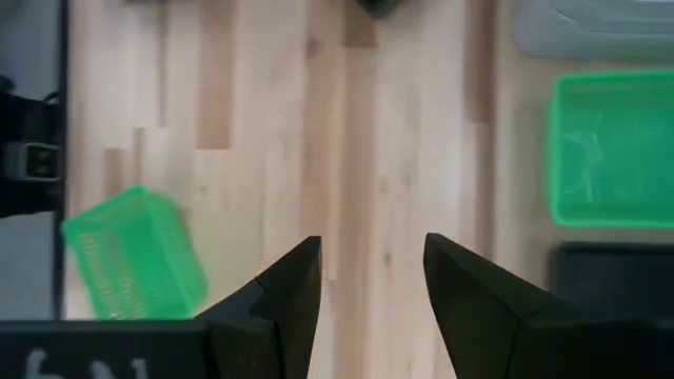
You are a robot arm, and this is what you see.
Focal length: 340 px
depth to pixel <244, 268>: 16 inches
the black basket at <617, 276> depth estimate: 12 inches
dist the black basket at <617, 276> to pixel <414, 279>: 7 inches
